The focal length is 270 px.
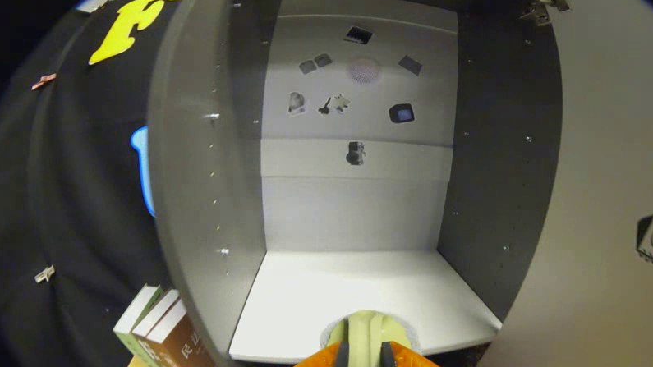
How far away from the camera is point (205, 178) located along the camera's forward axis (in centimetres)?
24.3

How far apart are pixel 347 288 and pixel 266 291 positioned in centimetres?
12.3

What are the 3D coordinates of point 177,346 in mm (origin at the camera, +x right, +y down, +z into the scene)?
(-263, 285, 300)

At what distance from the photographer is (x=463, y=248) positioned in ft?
1.285

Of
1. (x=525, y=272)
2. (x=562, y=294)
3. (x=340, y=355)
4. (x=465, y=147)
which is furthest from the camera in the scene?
(x=465, y=147)

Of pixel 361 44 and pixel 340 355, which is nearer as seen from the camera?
pixel 340 355

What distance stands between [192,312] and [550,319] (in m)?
0.351

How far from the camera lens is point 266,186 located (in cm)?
47.8

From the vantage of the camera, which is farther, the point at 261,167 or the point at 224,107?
the point at 261,167

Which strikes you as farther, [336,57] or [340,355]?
[336,57]

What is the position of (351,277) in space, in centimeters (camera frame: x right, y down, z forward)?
(3.7, 17.0, 39.5)

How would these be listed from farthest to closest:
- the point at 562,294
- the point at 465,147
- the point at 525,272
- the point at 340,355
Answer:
the point at 465,147 → the point at 525,272 → the point at 562,294 → the point at 340,355

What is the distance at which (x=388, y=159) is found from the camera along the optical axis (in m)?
0.474

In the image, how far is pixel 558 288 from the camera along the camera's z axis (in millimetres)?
156

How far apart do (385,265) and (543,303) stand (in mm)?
285

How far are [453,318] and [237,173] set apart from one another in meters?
0.364

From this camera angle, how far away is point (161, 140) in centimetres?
16.4

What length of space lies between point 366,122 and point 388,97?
0.233ft

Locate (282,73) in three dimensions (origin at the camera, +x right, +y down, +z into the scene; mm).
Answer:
(-87, -233, 446)

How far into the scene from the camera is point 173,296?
1.305ft

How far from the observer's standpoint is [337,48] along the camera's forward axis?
0.441 metres

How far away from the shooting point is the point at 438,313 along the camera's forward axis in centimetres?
28.7

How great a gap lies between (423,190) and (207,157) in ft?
1.282
